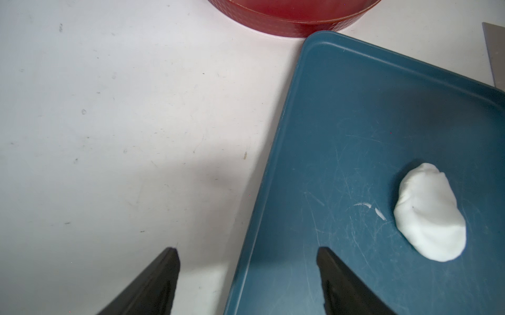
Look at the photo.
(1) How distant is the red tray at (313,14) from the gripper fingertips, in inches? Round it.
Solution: The red tray at (313,14) is located 11in from the end effector's fingertips.
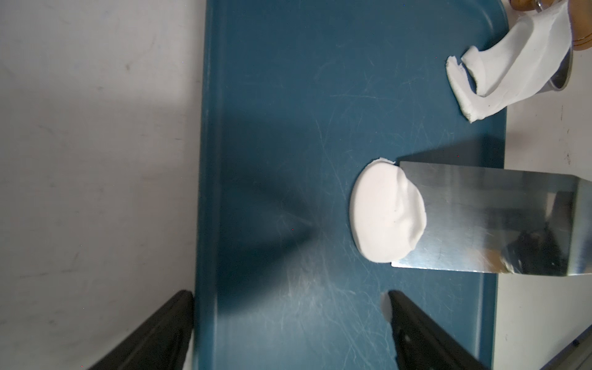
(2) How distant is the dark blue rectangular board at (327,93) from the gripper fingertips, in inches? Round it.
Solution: The dark blue rectangular board at (327,93) is located 4in from the end effector's fingertips.
